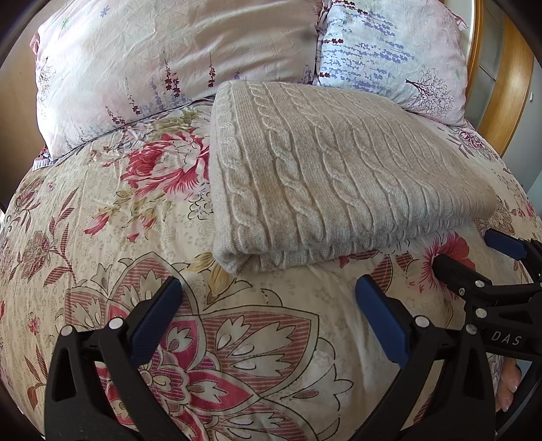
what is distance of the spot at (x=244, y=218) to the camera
It's about 9.7 centimeters away.
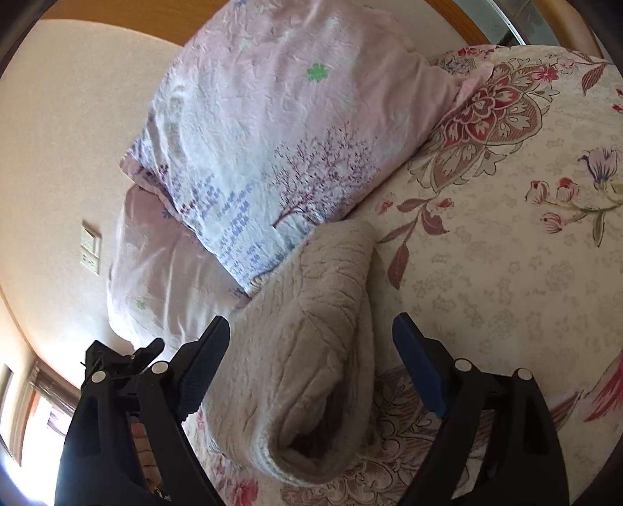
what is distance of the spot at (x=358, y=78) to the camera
It's about 18.5 centimeters away.
